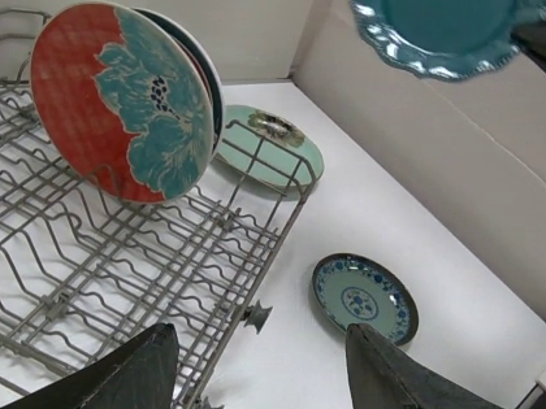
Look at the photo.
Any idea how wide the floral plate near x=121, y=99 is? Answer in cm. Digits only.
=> 21.0
